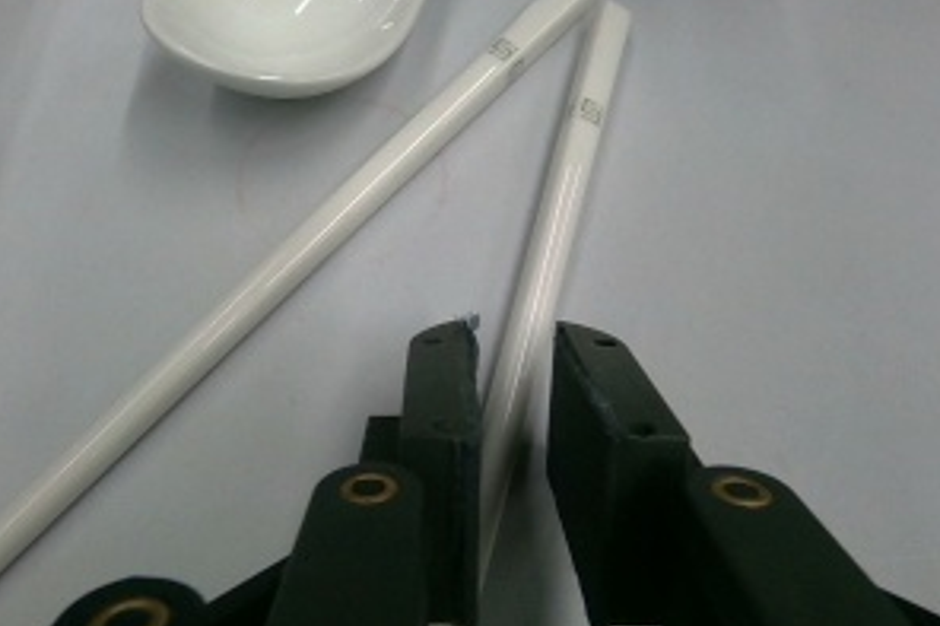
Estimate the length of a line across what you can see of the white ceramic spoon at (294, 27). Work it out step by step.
Physical size ≈ 4.9 cm
Opposite edges: (147, 27), (411, 27)
Size in pixels = 411 − 147 = 264 px
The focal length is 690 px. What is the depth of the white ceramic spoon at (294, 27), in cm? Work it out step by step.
Depth = focal length × physical size ÷ size in pixels = 690 × 4.9 ÷ 264 = 12.8 cm
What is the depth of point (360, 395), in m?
0.115
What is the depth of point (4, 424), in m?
0.110
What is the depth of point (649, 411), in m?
0.074
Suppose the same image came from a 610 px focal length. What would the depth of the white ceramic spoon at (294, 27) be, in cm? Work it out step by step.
Depth = focal length × physical size ÷ size in pixels = 610 × 4.9 ÷ 264 = 11.3 cm
